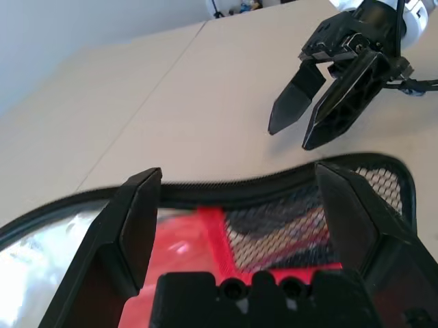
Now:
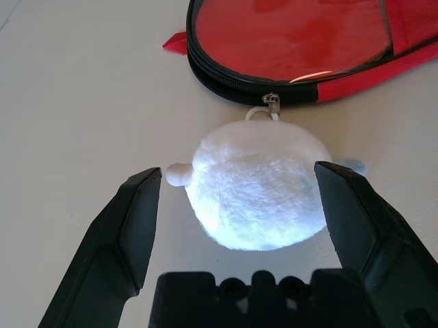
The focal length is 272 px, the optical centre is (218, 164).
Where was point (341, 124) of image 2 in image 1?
out of view
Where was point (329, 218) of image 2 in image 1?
on the gripper
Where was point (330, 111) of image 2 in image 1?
out of view
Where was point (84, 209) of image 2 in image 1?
out of view
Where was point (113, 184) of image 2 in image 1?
out of view
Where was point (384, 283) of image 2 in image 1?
on the gripper
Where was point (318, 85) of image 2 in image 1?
out of view
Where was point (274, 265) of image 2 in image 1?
out of view
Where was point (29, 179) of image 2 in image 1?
out of view
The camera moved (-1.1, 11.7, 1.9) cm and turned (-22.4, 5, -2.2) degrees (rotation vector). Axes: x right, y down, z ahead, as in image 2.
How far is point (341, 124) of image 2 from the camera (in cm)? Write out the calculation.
Match in image 1: out of view, so can't triangulate
Depth by eye ≈ 19.2 cm
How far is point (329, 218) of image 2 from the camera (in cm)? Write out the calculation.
Match in image 1: it moves with the camera, so can't triangulate
Depth by eye ≈ 10.6 cm
